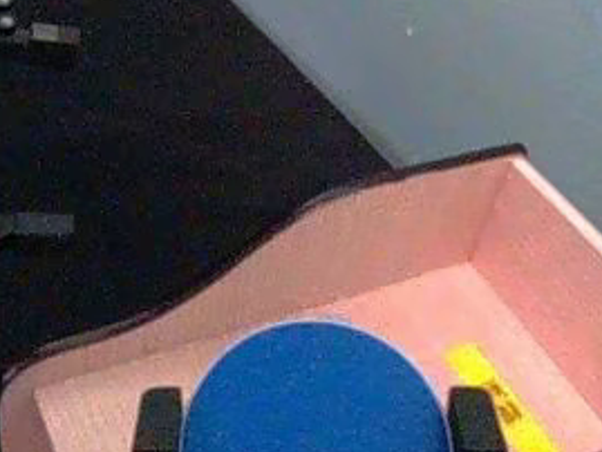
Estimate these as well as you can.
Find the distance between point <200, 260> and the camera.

Around 44.4 cm.

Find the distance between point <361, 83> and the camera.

Around 54.6 cm.

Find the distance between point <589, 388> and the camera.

Around 30.8 cm.

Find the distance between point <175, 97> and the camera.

Around 53.8 cm.

